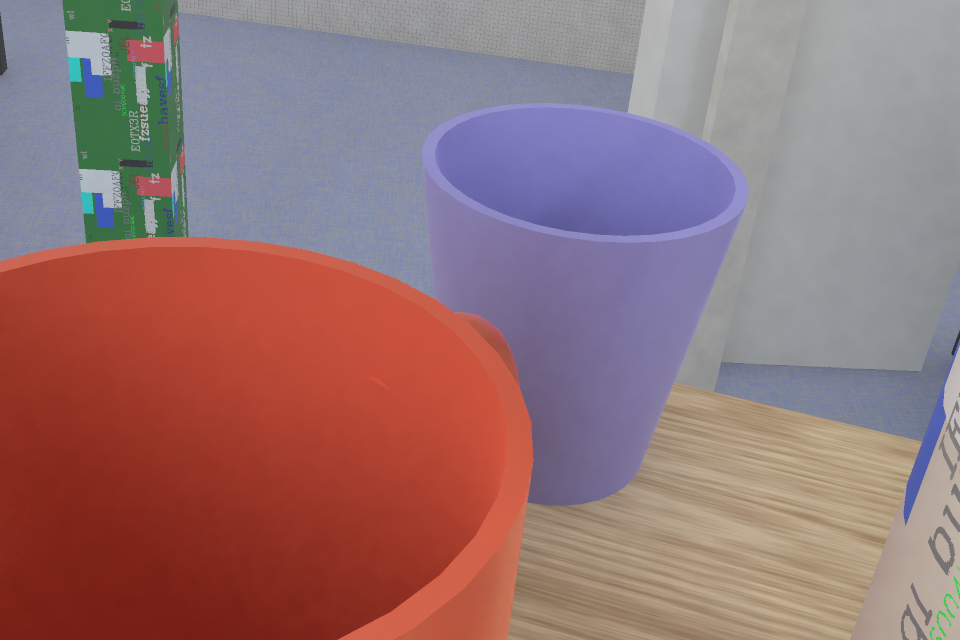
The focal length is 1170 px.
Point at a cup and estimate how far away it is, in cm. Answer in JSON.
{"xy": [577, 289], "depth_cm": 24.4}
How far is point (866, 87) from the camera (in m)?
1.751
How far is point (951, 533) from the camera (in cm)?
15.8
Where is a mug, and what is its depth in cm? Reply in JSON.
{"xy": [251, 449], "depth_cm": 19.0}
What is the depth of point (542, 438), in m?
0.273
